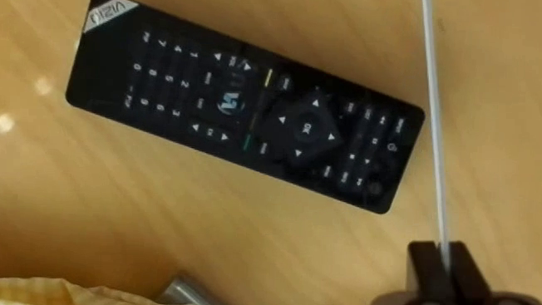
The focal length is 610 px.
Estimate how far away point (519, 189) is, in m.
0.320
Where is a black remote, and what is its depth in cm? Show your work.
Location: (169, 77)
Edge pixels: (78, 44), (406, 162)
Size in pixels = √((406 - 78)² + (162 - 44)²) = 349 px
Actual size ≈ 16.2 cm
Depth = focal length · actual size / size in pixels = 610 · 16.2 / 349 = 28.3 cm
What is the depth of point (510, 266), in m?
0.329
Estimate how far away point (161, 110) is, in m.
0.288
